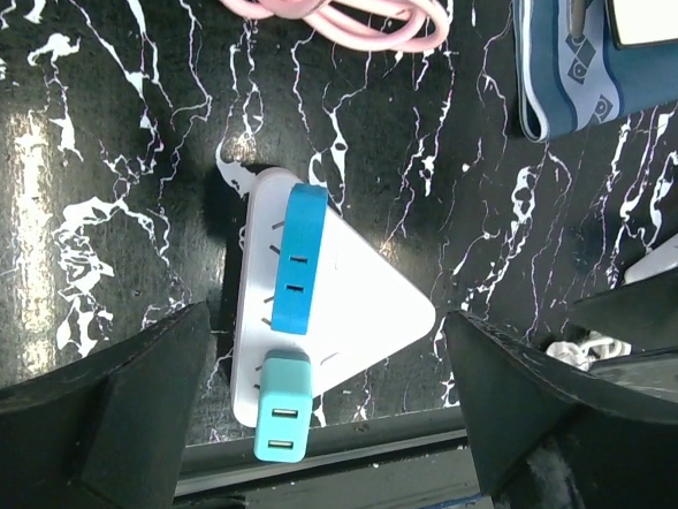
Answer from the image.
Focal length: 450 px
### What distance is the spot at (x=403, y=68) from the camera at in inches?
11 inches

### Quick one: the spot at (x=289, y=304) nearer the lens than the spot at (x=486, y=248)?
yes

### Estimate the distance from the camera to the spot at (x=592, y=127). Answer in inches.
14 inches

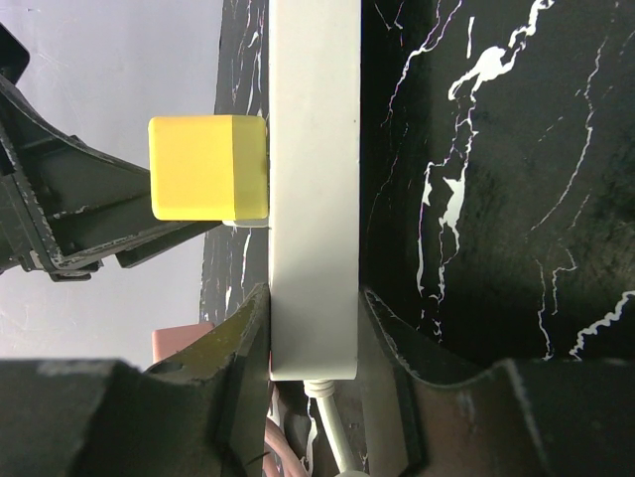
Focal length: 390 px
### What distance is the spot at (x=213, y=293) from the camera at in inches?
16 inches

### Quick one: the spot at (x=338, y=368) nearer the lens than the spot at (x=602, y=327)?
no

### Estimate the distance from the camera to the spot at (x=507, y=177). Answer in inches.
4 inches

